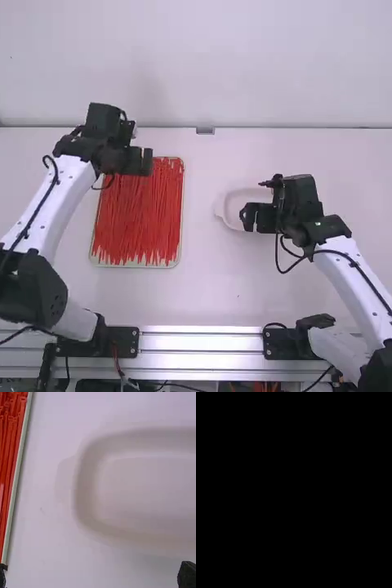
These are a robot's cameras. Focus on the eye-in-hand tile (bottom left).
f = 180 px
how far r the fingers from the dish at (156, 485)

I estimate 17.2 centimetres.

